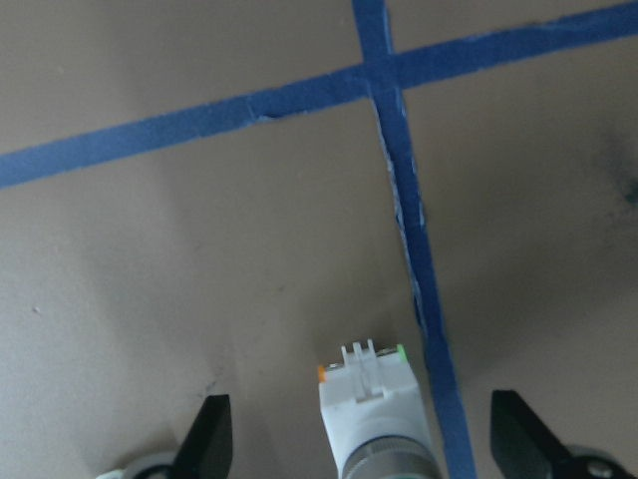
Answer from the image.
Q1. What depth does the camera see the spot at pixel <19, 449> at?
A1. 16.8 centimeters from the camera.

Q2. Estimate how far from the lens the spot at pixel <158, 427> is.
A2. It's about 17.0 centimeters away.

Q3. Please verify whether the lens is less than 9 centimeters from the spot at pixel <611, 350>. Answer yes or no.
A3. no

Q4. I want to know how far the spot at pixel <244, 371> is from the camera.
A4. The depth is 16.6 centimeters.

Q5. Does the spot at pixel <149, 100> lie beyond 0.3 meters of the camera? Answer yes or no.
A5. no

